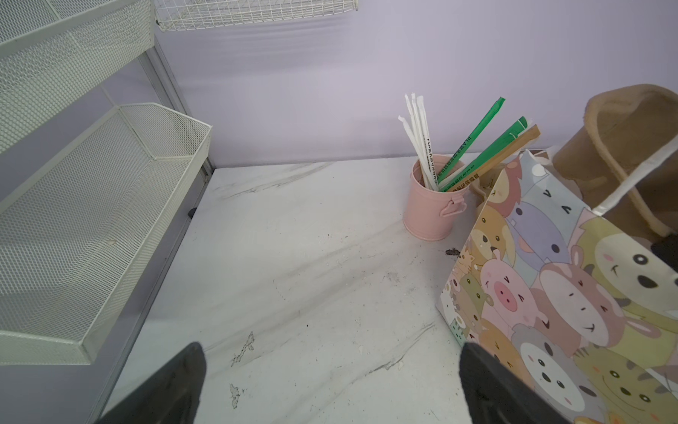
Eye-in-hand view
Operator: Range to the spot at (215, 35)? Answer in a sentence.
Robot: The distance between the lens and the spot at (215, 35) is 0.486 m.
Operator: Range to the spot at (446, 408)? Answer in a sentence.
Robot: The distance between the lens and the spot at (446, 408) is 0.314 m.
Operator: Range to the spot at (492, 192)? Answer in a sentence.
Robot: The distance between the lens and the spot at (492, 192) is 0.232 m.
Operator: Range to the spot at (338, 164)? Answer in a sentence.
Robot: The distance between the lens and the spot at (338, 164) is 0.639 m.
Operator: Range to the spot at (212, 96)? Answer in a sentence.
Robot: The distance between the lens and the spot at (212, 96) is 0.565 m.
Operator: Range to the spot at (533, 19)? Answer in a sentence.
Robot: The distance between the lens and the spot at (533, 19) is 0.472 m.
